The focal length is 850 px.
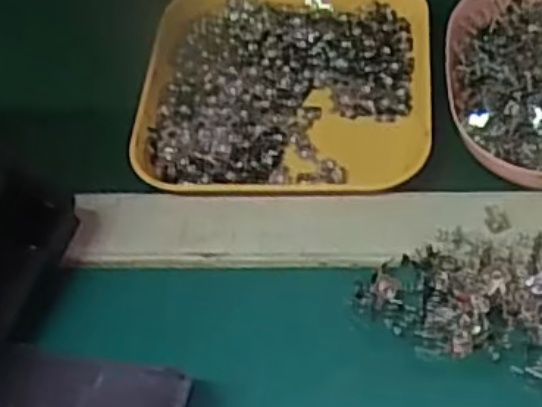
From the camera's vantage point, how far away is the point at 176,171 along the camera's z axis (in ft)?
1.356

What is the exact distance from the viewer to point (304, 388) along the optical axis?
1.098ft

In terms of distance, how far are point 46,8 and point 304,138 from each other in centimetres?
28.2

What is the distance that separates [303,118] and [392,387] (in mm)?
154

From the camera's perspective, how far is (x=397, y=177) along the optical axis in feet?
1.302

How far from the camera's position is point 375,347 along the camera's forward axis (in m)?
0.341

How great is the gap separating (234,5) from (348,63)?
0.254 feet

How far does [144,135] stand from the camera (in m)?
0.425

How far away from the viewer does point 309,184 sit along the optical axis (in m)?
0.403

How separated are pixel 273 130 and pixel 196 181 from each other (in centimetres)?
4.9

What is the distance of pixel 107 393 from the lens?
1.074ft

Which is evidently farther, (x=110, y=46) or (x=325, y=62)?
(x=110, y=46)

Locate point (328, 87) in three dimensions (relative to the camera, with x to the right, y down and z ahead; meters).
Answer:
(0.030, -0.061, 0.439)

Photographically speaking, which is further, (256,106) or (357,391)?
(256,106)

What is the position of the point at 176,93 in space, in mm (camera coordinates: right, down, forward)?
(-49, -57, 442)

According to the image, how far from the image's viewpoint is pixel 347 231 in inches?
14.98

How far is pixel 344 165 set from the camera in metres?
0.409

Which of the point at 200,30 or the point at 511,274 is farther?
the point at 200,30

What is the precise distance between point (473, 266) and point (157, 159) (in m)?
0.163

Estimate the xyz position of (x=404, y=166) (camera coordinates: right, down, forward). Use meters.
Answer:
(0.064, -0.018, 0.401)

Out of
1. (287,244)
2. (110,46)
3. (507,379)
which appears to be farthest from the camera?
(110,46)

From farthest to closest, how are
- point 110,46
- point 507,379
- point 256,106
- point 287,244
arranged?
point 110,46
point 256,106
point 287,244
point 507,379

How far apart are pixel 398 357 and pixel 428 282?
35 millimetres
